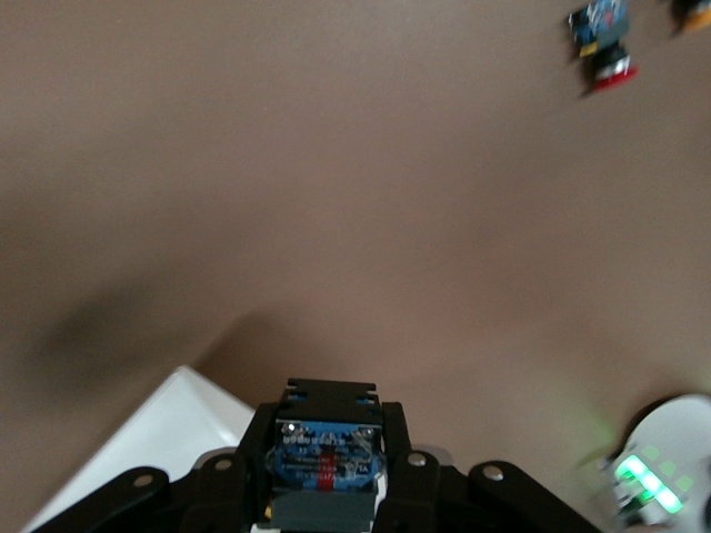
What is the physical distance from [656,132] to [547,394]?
12.94 inches

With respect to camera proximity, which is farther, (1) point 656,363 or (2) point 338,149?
(1) point 656,363

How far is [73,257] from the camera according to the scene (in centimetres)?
39.4

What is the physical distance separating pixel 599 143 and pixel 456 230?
0.174 metres

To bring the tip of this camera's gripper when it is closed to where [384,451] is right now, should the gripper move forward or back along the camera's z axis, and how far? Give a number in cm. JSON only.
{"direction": "back", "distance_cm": 3.1}

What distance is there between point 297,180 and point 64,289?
9.53 inches

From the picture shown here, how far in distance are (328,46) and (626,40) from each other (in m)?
0.289

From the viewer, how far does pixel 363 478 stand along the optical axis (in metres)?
0.133

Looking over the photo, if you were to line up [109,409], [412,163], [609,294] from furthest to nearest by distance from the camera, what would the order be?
[609,294] → [109,409] → [412,163]

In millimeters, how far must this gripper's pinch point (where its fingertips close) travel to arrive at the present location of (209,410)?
259

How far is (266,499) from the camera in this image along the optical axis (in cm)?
13.2

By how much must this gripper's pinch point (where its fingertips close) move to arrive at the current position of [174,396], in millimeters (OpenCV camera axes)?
(-148, 52, 206)

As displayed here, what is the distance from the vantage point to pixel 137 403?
0.452m

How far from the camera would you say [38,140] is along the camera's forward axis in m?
0.358

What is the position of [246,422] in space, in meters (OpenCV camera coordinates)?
(-0.103, 0.142, 0.394)

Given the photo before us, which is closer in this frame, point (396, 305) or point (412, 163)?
point (412, 163)

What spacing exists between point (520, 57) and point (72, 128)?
403mm

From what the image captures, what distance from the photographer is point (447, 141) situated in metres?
0.416

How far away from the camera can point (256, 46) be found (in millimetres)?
362

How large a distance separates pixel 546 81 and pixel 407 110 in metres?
0.140

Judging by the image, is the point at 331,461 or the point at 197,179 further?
the point at 197,179

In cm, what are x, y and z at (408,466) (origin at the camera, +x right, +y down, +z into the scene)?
(1.3, 5.3, 11.3)

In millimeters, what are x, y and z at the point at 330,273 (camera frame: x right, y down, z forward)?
(-28, 6, 441)

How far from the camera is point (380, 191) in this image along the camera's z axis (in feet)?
1.383

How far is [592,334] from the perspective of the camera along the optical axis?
0.526 m

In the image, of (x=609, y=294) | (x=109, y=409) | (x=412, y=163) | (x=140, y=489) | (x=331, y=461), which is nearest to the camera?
(x=140, y=489)

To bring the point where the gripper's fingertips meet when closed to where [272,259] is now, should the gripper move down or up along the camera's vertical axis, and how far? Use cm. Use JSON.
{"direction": "up", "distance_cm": 6.9}
